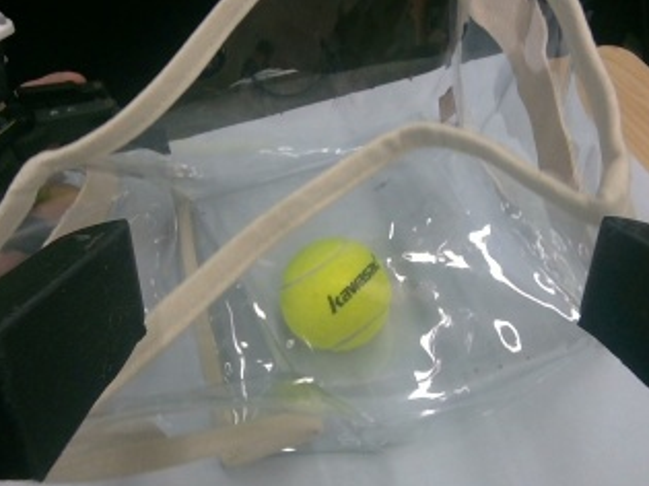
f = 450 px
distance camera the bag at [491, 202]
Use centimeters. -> Somewhere near 33.3 cm.
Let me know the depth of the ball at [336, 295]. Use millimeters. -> Around 240 mm.
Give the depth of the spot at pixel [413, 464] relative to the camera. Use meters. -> 0.249 m.
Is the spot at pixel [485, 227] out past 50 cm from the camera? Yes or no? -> No
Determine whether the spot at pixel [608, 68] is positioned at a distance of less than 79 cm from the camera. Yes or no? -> Yes
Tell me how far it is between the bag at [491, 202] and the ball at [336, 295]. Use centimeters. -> They're about 16.1 cm apart.
